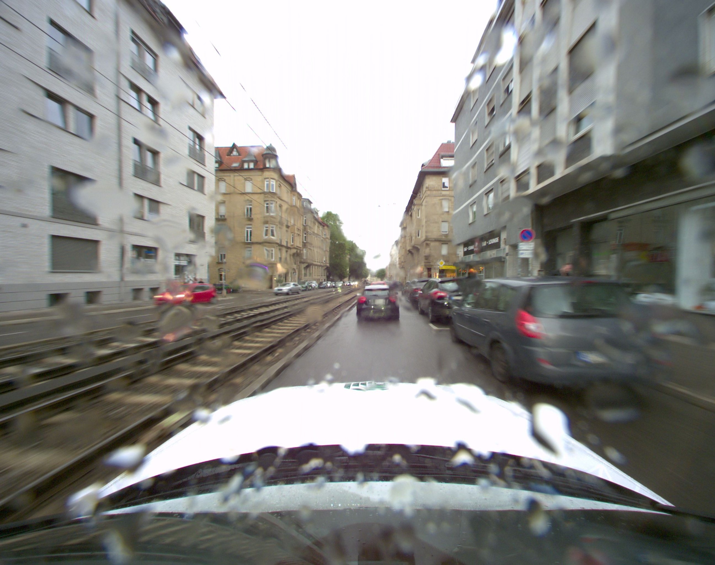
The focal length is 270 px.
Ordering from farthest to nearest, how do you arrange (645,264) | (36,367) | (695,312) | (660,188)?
(645,264) > (660,188) > (695,312) > (36,367)

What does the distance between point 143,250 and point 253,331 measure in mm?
15853

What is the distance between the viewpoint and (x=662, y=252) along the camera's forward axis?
7916mm

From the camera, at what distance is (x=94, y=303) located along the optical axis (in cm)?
1560

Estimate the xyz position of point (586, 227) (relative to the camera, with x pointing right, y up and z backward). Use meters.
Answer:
(7.67, 1.82, -9.15)

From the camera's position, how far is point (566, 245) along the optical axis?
10.7 m

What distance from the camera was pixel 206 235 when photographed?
2496 cm

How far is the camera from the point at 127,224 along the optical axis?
17149mm

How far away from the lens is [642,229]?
8.94m

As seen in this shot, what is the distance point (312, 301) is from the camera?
21.2m

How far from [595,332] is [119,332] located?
11.0 m

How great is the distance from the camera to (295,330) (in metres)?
9.19

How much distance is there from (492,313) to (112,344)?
9003mm

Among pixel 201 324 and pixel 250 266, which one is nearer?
pixel 201 324

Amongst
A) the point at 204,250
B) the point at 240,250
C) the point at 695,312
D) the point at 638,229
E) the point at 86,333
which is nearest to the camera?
the point at 695,312

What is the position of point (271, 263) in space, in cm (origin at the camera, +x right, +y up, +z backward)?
(-1384, 269, -4055)

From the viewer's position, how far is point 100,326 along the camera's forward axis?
8969 millimetres

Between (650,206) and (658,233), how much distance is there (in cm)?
291

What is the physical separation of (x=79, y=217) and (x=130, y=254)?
3.47m

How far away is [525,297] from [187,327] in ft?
34.1

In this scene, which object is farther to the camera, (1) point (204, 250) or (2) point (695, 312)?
(1) point (204, 250)

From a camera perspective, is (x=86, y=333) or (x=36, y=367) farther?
(x=86, y=333)

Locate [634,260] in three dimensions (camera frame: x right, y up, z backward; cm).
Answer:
(887, 66, -872)
